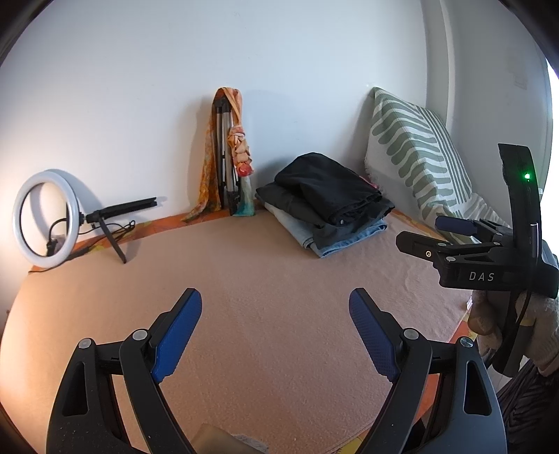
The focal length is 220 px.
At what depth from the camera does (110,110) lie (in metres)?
0.338

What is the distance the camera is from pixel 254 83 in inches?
18.82

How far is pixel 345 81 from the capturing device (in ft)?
1.910

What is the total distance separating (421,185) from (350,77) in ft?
1.480

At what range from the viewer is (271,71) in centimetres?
47.8

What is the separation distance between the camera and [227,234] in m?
0.472

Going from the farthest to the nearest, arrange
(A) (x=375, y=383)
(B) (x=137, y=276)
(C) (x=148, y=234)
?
(C) (x=148, y=234)
(B) (x=137, y=276)
(A) (x=375, y=383)

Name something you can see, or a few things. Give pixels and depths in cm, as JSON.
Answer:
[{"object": "bed", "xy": [245, 314], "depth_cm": 29.4}]

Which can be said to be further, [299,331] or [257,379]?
[299,331]

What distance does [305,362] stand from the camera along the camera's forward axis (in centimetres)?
23.0

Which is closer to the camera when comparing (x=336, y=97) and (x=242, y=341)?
(x=242, y=341)

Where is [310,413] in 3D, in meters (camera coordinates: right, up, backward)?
(0.037, -0.201, -0.170)

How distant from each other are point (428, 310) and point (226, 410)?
13.48 inches

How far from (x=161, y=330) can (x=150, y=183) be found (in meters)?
0.525

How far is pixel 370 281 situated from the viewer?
1.167 ft

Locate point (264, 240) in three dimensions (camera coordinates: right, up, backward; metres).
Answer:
(-0.026, -0.020, -0.458)

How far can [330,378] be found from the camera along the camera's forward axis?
0.686ft

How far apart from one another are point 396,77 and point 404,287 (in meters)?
0.894
